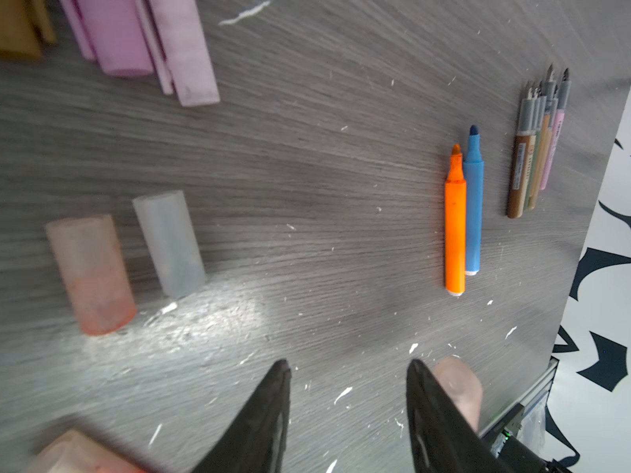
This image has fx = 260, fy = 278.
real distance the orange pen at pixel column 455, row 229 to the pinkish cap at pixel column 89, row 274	213 mm.
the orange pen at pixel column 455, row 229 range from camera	200 mm.
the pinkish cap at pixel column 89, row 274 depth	96 mm.
